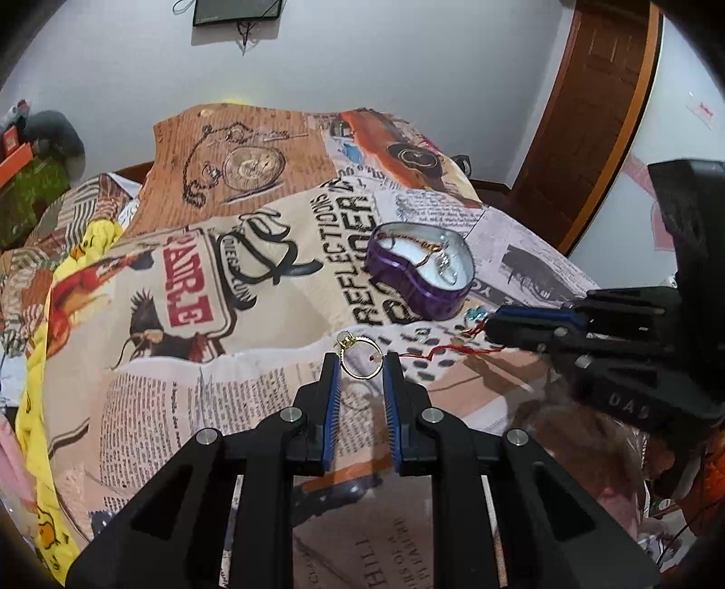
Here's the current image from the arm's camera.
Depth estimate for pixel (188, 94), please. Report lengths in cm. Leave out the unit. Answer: 87.2
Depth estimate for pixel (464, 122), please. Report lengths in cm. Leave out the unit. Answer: 150.6
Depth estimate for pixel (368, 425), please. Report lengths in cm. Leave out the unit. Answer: 14.1
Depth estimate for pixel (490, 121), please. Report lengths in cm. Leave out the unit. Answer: 153.2
